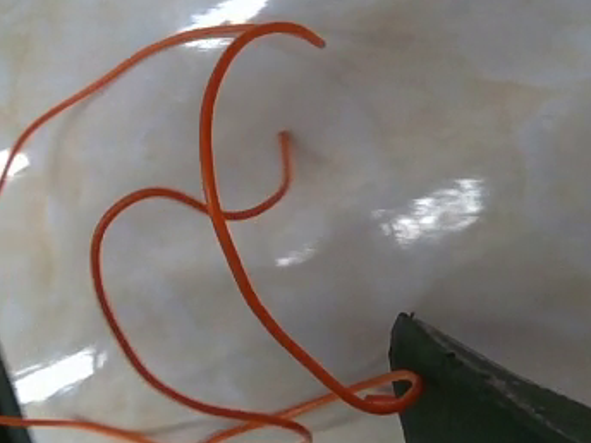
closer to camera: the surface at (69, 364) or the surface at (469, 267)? surface at (469, 267)
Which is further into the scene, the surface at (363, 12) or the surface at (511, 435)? surface at (363, 12)
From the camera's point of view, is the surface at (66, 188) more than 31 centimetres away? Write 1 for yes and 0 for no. 0
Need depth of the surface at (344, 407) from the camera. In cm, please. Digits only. 16.2
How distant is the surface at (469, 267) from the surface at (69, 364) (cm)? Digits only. 11.3
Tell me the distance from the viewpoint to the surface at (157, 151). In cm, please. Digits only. 17.6
